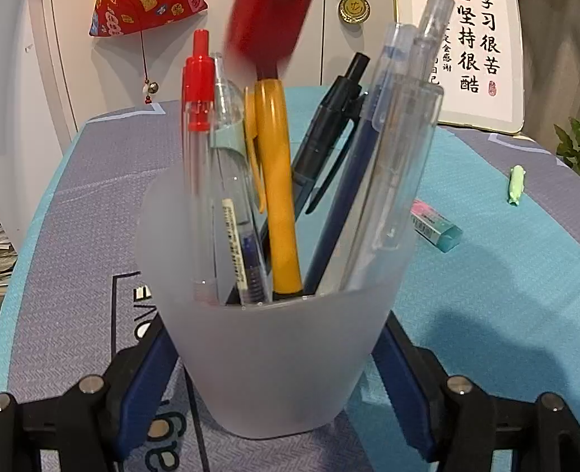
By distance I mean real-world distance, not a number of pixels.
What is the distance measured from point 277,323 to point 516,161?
37.7 centimetres

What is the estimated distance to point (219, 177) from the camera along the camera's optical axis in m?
0.10

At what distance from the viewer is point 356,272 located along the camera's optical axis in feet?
0.29

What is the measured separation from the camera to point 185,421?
127 millimetres

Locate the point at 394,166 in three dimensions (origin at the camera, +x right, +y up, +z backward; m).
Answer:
(0.025, 0.016, -0.078)

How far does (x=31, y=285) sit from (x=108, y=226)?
7.2 cm

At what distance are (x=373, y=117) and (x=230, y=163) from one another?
44 millimetres

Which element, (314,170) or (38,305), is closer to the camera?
(314,170)

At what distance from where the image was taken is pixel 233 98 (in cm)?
9.7

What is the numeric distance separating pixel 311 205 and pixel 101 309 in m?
0.14

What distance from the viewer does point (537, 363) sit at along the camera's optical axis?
14.5 cm

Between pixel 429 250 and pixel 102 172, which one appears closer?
pixel 429 250

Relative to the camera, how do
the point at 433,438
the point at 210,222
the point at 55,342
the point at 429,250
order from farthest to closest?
the point at 429,250
the point at 55,342
the point at 210,222
the point at 433,438

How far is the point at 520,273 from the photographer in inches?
7.77

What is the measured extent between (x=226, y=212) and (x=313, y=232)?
0.104ft

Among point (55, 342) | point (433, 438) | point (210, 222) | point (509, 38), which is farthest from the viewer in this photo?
point (509, 38)

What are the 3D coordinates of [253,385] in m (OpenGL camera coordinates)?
(-0.010, -0.041, -0.087)

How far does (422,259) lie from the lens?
208 millimetres

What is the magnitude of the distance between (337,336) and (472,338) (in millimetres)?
124

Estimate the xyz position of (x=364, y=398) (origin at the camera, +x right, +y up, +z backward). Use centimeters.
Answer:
(3.4, -7.3, -13.9)

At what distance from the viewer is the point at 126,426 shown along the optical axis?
0.06 metres

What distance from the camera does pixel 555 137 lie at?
0.67 m

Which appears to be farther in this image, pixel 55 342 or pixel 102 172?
pixel 102 172
